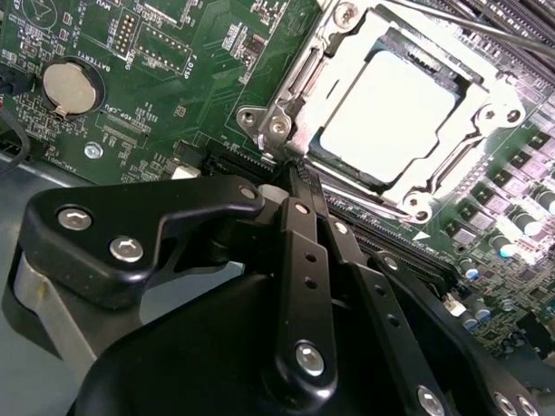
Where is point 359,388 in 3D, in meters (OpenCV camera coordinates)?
(0.017, 0.036, 0.072)

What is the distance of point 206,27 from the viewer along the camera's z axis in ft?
0.435

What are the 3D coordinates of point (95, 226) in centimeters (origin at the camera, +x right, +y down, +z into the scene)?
(-3.8, 0.4, 7.4)

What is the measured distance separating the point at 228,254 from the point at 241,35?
0.270ft

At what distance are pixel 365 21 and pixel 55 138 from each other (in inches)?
5.36

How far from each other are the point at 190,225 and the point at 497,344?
8.64 inches

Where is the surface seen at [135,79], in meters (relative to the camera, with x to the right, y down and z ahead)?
(-0.057, -0.052, 0.142)

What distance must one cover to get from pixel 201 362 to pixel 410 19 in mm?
131

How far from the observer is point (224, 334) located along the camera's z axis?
71 mm

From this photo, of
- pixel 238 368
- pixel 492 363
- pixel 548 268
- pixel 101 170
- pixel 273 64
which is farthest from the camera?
pixel 548 268

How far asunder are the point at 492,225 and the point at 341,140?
0.093 meters

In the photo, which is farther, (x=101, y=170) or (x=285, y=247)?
(x=101, y=170)

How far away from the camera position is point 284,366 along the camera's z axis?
0.062 metres

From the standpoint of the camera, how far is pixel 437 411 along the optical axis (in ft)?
0.214

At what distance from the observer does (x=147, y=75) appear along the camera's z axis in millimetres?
141

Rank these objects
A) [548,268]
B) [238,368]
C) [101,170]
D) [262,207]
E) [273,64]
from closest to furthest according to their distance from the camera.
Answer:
[238,368] < [262,207] < [273,64] < [101,170] < [548,268]

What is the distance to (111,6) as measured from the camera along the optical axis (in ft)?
0.423

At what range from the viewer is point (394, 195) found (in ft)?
0.530

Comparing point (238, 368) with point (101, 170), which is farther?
point (101, 170)

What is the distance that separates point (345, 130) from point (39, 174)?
0.134 metres

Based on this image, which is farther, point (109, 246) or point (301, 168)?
point (301, 168)

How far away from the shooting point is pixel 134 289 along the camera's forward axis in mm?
70

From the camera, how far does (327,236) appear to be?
0.388 feet
